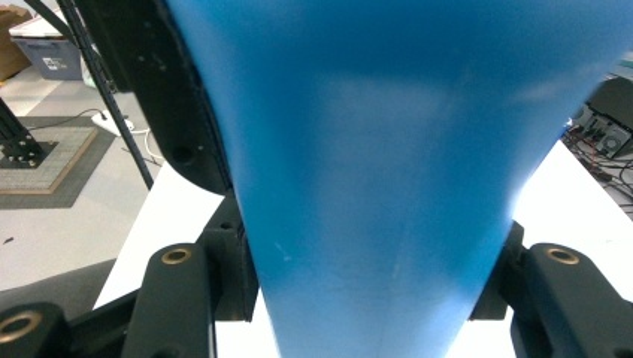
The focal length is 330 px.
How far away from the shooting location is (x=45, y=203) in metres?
1.21

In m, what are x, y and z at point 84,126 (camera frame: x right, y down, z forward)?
(-1.124, -0.255, 1.563)

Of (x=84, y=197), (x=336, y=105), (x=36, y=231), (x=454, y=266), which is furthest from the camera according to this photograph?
(x=84, y=197)

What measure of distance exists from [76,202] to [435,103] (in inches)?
59.17

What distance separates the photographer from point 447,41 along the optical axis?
0.114 ft

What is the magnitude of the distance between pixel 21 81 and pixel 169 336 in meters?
2.58

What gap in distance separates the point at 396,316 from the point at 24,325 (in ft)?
0.22

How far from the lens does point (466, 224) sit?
0.05 m

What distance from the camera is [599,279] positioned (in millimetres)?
62

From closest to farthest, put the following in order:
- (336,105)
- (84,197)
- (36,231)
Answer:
(336,105), (36,231), (84,197)

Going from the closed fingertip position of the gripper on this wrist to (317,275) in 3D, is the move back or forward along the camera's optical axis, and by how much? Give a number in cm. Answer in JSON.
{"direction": "back", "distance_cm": 4.9}

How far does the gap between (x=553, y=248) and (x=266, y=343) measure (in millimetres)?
257

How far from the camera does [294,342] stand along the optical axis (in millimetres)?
85

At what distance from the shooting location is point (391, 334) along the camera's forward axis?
0.08 meters

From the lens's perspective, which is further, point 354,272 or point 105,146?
point 105,146

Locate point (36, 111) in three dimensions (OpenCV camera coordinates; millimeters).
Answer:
(-1442, -348, 1661)

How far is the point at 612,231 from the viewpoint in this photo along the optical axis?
1.259 ft

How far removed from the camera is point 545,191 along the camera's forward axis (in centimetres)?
40.7

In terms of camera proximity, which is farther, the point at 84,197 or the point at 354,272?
the point at 84,197

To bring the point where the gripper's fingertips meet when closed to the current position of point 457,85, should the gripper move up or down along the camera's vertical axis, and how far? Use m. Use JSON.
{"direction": "up", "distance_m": 0.017}

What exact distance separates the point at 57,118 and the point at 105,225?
0.86 meters

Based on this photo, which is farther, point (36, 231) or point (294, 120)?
point (36, 231)

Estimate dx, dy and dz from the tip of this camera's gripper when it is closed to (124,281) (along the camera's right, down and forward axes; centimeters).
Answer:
(-19.6, 9.4, 20.2)

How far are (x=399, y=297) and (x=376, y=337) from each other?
0.02 m

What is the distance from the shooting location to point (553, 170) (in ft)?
1.49

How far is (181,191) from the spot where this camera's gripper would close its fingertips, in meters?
0.34

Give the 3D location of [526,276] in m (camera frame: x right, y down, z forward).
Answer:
(0.044, 0.021, 0.068)
